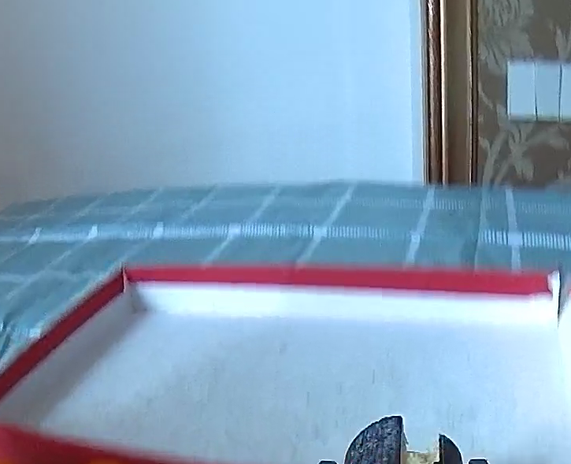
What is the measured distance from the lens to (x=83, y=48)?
958 millimetres

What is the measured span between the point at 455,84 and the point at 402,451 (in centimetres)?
80.0

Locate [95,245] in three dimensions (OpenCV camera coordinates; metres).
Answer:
(-0.206, 0.008, 0.616)

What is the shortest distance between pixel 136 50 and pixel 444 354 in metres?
0.814

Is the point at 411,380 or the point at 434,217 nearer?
the point at 411,380

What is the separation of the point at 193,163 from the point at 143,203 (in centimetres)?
27.5

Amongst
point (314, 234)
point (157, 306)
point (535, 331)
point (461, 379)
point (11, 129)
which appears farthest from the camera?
point (11, 129)

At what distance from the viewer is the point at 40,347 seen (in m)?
0.343

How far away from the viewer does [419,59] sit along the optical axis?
2.792 ft

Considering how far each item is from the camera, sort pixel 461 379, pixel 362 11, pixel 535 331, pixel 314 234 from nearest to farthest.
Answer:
pixel 461 379
pixel 535 331
pixel 314 234
pixel 362 11

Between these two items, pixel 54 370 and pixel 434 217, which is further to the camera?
pixel 434 217

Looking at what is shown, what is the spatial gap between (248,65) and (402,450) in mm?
889

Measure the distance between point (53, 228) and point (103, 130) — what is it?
1.173ft

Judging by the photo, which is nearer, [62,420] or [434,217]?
[62,420]

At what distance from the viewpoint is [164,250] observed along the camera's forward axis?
569 mm

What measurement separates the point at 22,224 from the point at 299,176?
0.464 metres

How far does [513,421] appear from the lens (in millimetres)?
264

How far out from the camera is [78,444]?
0.785ft

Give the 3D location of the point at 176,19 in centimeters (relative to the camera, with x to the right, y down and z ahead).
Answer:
(-19.2, -35.7, 93.3)

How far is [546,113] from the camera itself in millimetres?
851

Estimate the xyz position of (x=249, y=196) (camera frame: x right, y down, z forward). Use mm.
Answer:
(-44, -43, 705)

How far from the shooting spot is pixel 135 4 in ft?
3.048

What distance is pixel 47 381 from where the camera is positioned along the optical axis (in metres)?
0.341
